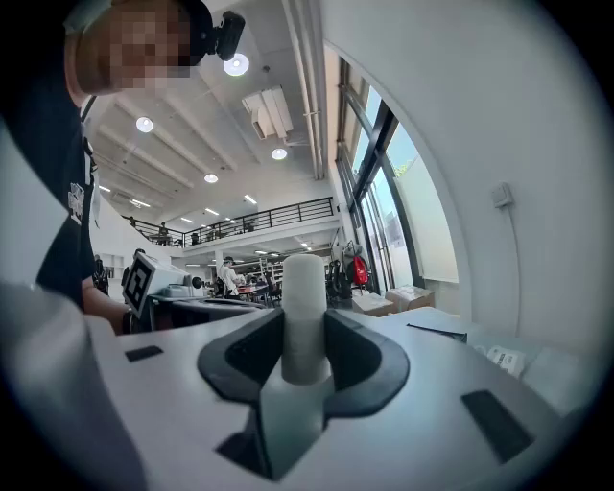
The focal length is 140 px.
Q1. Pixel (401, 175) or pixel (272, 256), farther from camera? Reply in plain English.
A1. Pixel (272, 256) is further.

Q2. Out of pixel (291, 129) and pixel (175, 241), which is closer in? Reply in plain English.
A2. Pixel (291, 129) sits closer.

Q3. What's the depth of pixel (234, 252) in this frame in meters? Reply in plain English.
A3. Depth: 5.9 meters.

